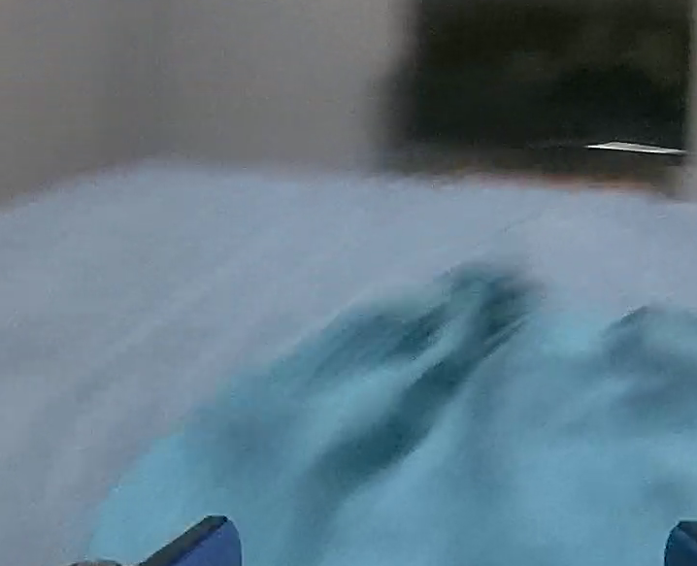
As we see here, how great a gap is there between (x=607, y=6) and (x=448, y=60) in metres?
0.436

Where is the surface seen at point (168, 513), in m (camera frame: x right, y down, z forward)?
(-0.066, 0.080, 0.246)

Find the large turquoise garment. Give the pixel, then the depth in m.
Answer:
[530,445], 0.359 m

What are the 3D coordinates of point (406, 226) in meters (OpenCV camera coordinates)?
(0.065, -0.065, 0.835)

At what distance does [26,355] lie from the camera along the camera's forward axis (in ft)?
1.606

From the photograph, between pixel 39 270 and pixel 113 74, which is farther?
pixel 113 74

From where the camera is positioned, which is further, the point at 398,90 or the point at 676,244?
the point at 398,90

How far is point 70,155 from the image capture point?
2218mm

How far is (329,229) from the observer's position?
2.687 feet

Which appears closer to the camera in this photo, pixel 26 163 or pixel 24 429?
pixel 24 429

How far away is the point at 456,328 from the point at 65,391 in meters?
0.256

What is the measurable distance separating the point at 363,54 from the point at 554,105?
57.2cm

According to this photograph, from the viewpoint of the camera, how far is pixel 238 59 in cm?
214.1

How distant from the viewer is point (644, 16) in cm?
166.8

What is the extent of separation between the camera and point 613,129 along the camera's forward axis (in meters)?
1.765

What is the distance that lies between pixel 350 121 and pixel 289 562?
1911 millimetres

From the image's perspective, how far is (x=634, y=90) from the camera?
172.4cm

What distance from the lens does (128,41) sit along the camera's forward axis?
88.28 inches
